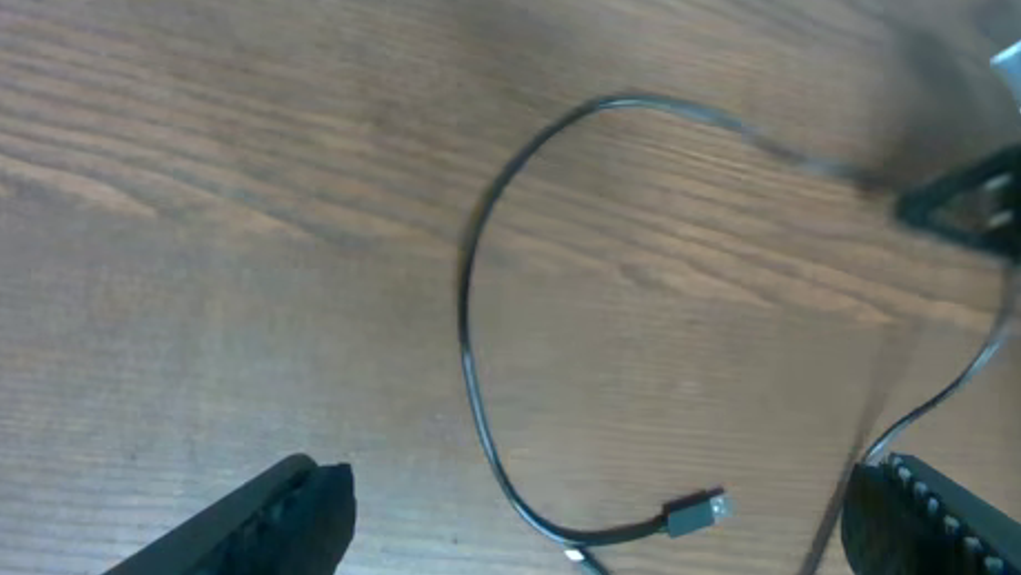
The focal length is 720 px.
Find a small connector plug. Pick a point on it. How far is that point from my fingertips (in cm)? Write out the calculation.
Where the fingertips would meet: pixel (597, 498), depth ~ 9.5 cm
Small connector plug: pixel (695, 511), depth ~ 40.3 cm
Forward = object depth - fingertip depth = 40.3 - 9.5 = 30.8 cm
Right of the fingertips ~ 5.2 cm
Down from the fingertips ~ 11.7 cm
Total distance = sqrt(forward**2 + right**2 + down**2) = sqrt(30.8**2 + 5.2**2 + 11.7**2) = 33.4 cm
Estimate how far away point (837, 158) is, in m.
0.498
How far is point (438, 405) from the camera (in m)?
0.374
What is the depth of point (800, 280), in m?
0.465
